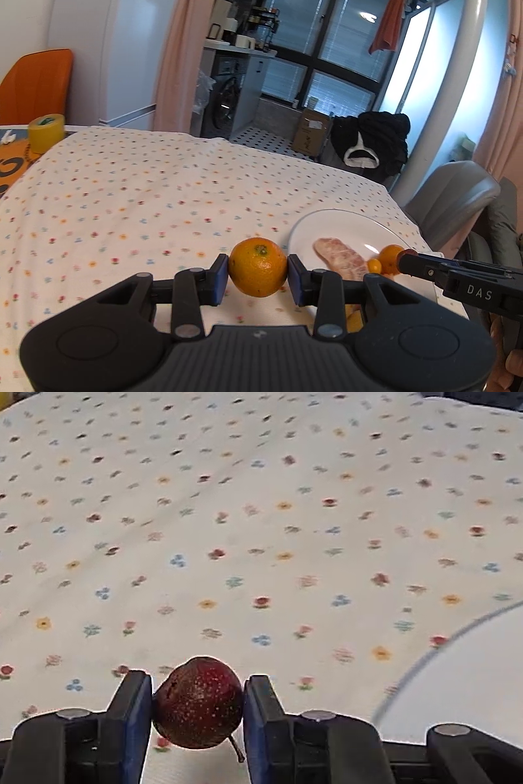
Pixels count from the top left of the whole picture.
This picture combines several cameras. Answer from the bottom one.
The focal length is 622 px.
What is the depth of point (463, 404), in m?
0.422
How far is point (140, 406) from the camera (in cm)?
49.7
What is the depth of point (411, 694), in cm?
18.8
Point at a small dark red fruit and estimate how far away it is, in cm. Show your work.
Position in the image: (198, 702)
Edges: (197, 656), (198, 750)
Apparent size = √((198 - 197)² + (750 - 656)²) = 94 px
Actual size ≈ 2.1 cm
Depth = focal length · actual size / apparent size = 622 · 2.1 / 94 = 13.9 cm
